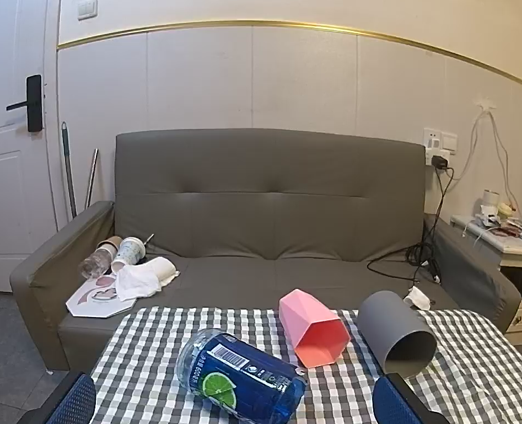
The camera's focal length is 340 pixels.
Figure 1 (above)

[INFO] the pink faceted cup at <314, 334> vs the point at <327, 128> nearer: the pink faceted cup at <314, 334>
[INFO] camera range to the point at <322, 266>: 1123 millimetres
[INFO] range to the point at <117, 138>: 1161 millimetres
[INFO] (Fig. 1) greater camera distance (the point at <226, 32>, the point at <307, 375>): the point at <226, 32>
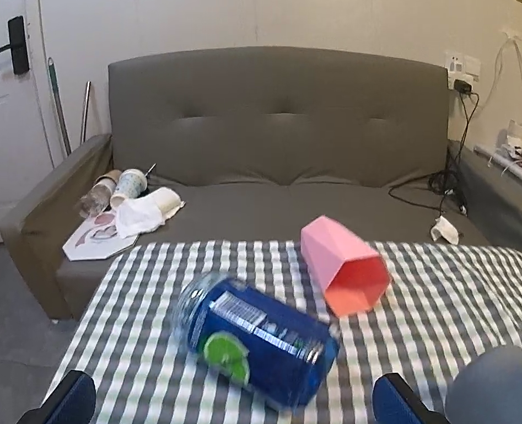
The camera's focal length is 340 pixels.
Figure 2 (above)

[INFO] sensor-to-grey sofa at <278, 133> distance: 1066 millimetres
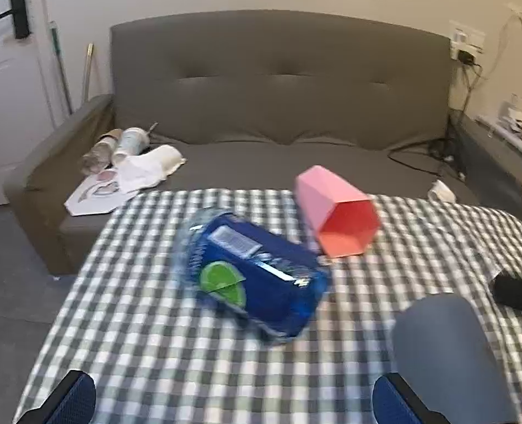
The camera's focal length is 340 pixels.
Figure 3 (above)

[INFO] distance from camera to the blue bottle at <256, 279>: 219 millimetres
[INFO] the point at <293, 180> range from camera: 899 millimetres
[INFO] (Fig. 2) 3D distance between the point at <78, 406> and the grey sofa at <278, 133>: 1042 millimetres
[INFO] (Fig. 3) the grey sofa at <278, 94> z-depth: 1054 millimetres
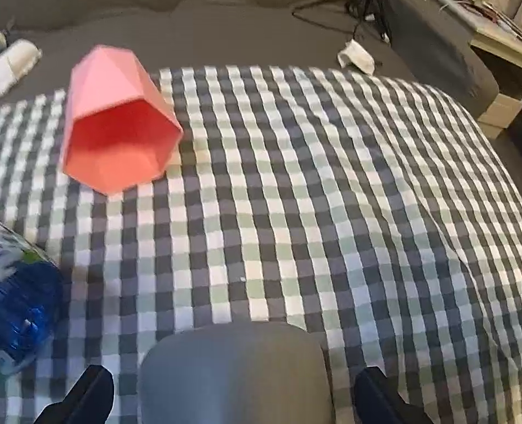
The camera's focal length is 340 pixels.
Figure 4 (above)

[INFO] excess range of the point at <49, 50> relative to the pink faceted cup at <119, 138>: 461 millimetres
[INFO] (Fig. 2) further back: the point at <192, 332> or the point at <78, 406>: the point at <192, 332>
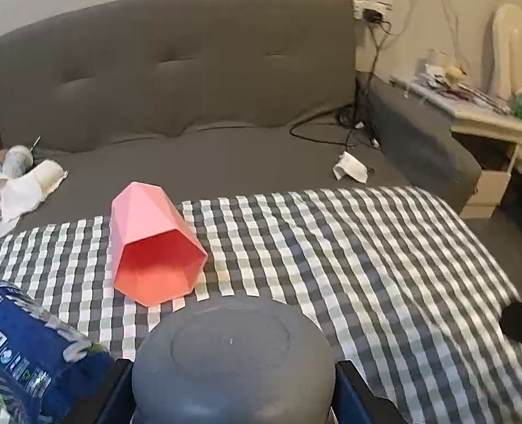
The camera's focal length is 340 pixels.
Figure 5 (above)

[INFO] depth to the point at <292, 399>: 77 millimetres
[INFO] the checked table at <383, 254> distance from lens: 291 millimetres
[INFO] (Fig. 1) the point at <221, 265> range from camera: 1107 millimetres
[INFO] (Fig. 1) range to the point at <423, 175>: 1193 millimetres
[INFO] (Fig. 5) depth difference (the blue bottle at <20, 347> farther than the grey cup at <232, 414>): 60 millimetres
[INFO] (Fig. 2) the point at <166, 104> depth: 1042 millimetres
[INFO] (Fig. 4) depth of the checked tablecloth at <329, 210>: 202 millimetres
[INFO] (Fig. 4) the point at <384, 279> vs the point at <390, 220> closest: the point at <384, 279>
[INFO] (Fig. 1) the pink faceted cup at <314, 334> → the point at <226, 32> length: 1157 millimetres
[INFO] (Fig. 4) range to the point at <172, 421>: 81 millimetres
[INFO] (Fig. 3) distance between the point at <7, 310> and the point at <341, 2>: 1546 millimetres
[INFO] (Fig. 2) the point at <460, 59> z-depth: 1049 millimetres
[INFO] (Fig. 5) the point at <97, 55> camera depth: 839 millimetres
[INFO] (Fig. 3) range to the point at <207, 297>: 277 millimetres
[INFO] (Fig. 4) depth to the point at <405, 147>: 249 millimetres
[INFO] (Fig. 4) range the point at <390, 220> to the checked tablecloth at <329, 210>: 42 millimetres
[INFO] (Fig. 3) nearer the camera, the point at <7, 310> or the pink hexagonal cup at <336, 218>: the pink hexagonal cup at <336, 218>
